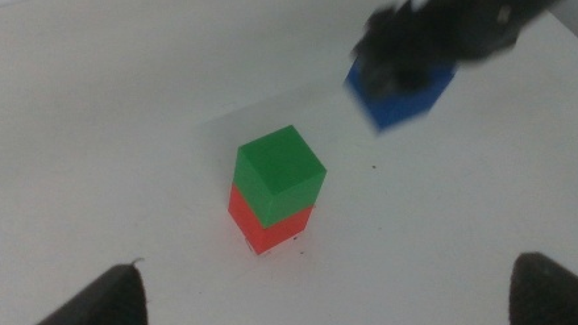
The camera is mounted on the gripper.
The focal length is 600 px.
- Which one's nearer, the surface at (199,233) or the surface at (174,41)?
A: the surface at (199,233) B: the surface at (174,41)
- A
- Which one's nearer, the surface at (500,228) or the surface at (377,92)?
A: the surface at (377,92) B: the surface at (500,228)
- A
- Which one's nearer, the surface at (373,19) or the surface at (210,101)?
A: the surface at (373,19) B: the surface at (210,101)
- A
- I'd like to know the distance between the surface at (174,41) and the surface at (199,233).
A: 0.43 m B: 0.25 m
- B
